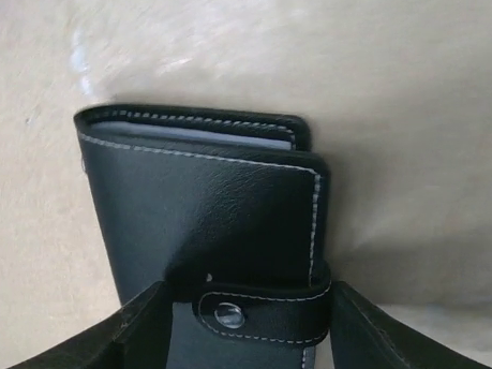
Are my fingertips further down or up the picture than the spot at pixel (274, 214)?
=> Down.
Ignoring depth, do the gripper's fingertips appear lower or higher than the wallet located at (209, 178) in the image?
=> Lower.
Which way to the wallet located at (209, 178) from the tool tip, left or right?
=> Left.
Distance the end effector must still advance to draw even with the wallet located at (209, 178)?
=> About 1.2 cm.
